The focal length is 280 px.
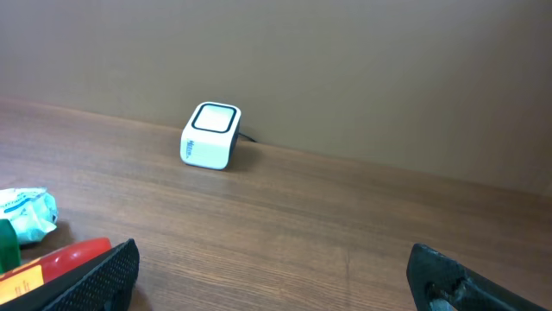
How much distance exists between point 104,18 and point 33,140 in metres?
0.282

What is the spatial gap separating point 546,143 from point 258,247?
625 millimetres

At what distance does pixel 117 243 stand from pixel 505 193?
2.393 ft

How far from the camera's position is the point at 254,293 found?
293 mm

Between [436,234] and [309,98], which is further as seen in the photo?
[309,98]

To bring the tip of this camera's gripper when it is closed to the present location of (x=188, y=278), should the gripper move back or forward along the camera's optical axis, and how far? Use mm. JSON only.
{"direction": "forward", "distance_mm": 203}

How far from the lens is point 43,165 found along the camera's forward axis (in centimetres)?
45.0

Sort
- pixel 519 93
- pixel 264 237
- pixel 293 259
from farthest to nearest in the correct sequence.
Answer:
pixel 519 93 > pixel 264 237 > pixel 293 259

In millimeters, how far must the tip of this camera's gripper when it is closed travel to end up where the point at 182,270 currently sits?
251

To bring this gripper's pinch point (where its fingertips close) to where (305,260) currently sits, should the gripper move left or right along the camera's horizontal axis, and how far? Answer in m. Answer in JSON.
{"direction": "right", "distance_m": 0.040}

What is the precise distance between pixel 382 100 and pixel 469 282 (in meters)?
0.555

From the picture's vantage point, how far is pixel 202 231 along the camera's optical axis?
36.6 cm

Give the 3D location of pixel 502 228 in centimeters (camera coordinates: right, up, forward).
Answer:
(38.9, -12.5, 47.0)

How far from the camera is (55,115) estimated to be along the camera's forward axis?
632mm

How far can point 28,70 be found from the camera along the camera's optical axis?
657 mm

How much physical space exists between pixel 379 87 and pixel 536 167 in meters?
0.376

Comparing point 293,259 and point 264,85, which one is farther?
point 264,85

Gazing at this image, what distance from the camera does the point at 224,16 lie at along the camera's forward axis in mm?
548

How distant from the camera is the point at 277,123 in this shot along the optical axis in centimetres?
62.7

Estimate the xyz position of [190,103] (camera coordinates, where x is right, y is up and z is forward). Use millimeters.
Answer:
(-189, 116, 635)

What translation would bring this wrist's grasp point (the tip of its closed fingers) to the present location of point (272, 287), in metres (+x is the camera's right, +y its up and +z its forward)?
(-0.001, -0.109, 0.208)

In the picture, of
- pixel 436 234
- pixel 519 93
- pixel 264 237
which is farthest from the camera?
pixel 519 93

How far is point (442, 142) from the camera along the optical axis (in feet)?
1.943

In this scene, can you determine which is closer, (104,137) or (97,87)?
(104,137)

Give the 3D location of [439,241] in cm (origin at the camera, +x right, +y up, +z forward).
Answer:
(24.8, -13.0, 41.5)

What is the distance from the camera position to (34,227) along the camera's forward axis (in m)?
0.287

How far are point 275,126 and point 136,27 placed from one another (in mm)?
357
